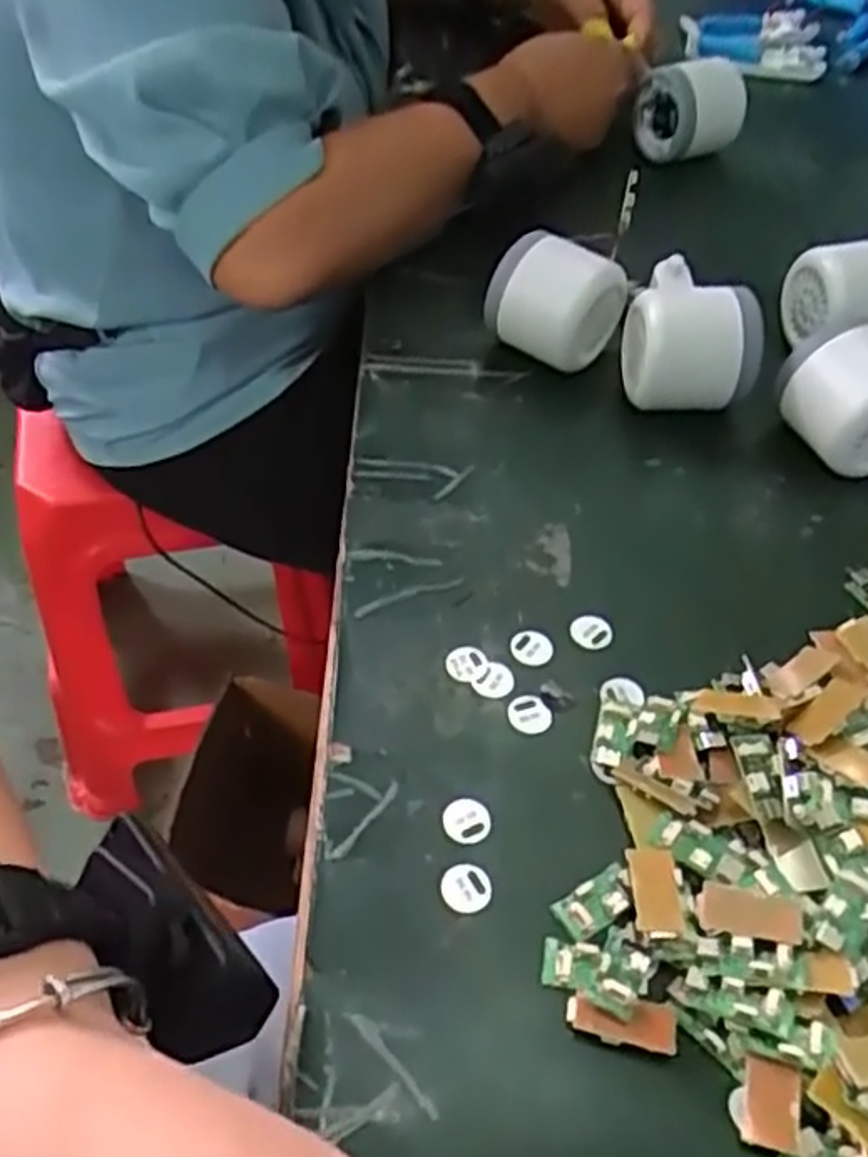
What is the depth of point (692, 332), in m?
0.474
